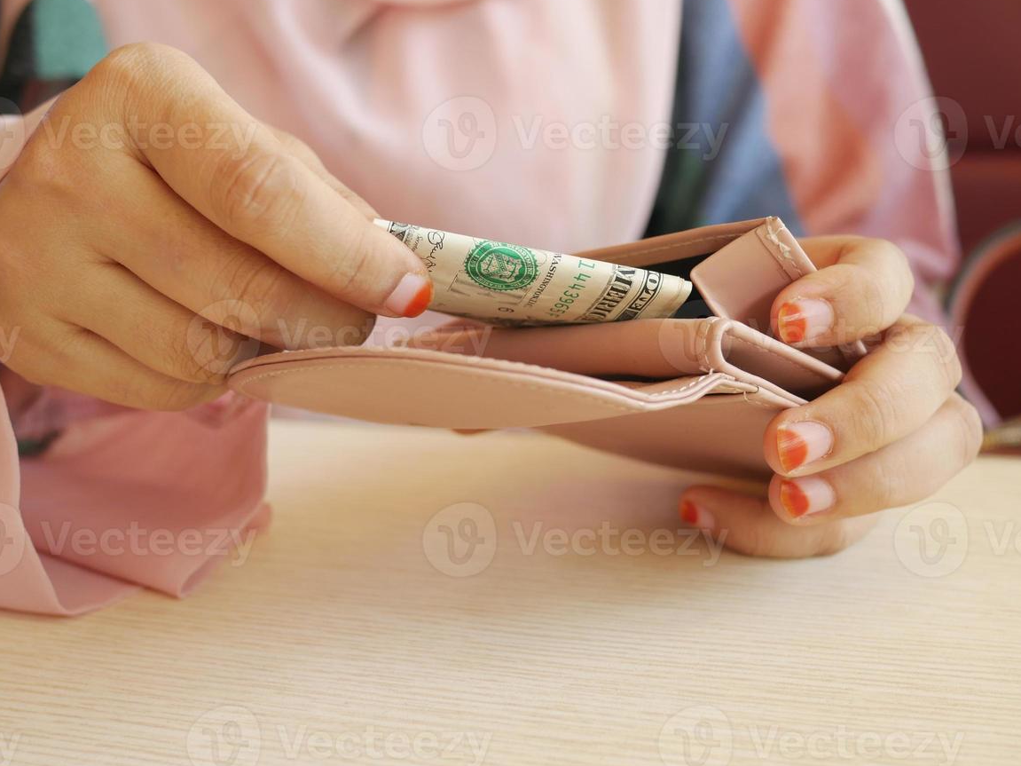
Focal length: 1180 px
Any idea how far the pink leather wallet @ 596,368 is from the rolled banknote @ 536,282?
a) 0.015 meters b) 0.029 meters c) 0.007 meters d) 0.058 meters
=> b
Let me know the depth of the pink leather wallet @ 596,368.
a) 0.265 meters b) 1.125 meters c) 0.546 meters d) 2.318 meters
=> a
What distance is the rolled banknote @ 536,282 from the camera at?
a) 0.511 meters b) 0.247 meters
=> b
Which is closest to the camera between the surface at 143,427 and the surface at 91,306?
a) the surface at 91,306 b) the surface at 143,427
=> a
What's the camera's distance to the surface at 869,294?
a) 0.601 meters b) 0.285 meters c) 0.136 meters d) 0.064 meters
=> b
How far does the surface at 122,137 lie from the point of view of this shot?
a) 0.258 meters b) 0.129 meters
=> a
